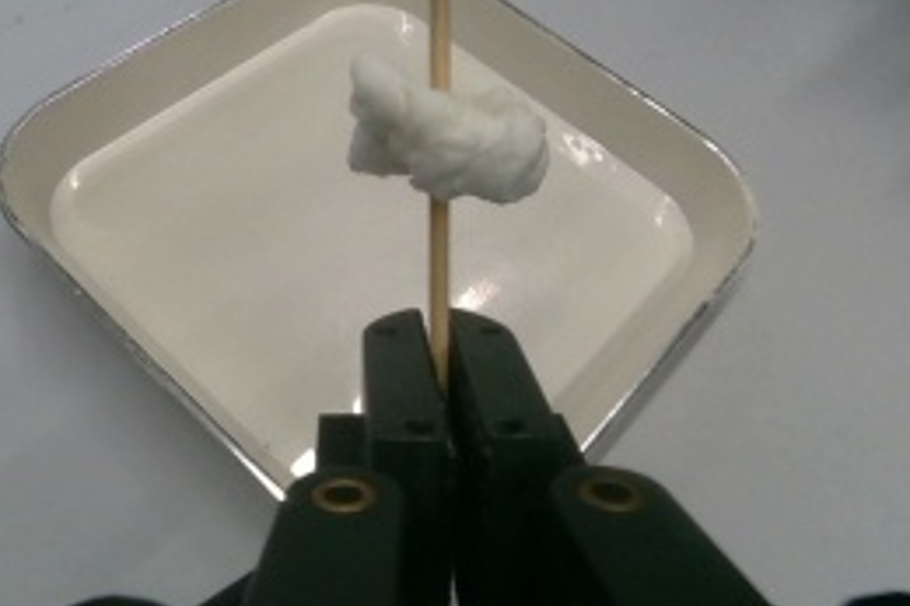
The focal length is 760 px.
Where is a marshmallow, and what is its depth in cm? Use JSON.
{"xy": [460, 141], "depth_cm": 8.6}
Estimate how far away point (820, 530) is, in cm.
17.3
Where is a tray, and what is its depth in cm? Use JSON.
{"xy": [183, 194], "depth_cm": 19.8}
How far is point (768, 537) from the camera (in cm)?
17.1
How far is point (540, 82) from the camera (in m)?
0.225
